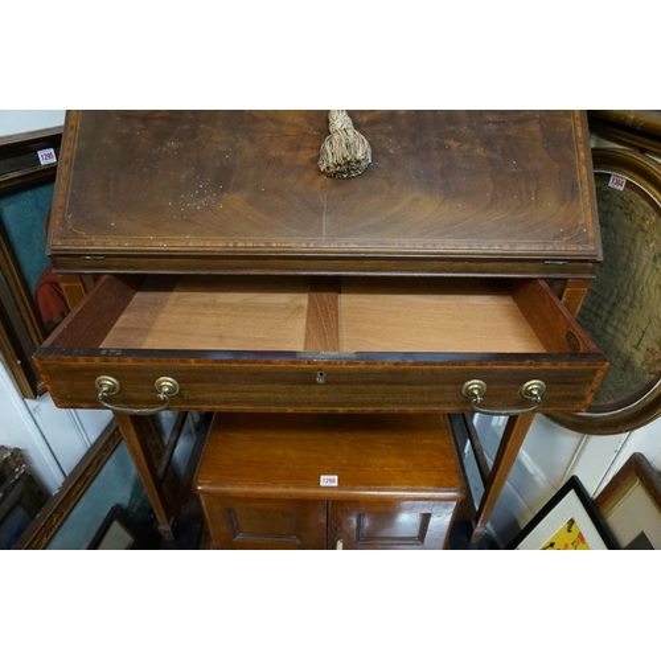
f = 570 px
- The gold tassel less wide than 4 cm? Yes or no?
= No
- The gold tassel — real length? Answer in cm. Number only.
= 9.2
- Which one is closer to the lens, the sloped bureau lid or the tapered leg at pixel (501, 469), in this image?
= sloped bureau lid
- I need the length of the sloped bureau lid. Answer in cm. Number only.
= 74.6
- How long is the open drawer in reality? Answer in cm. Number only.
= 74.9
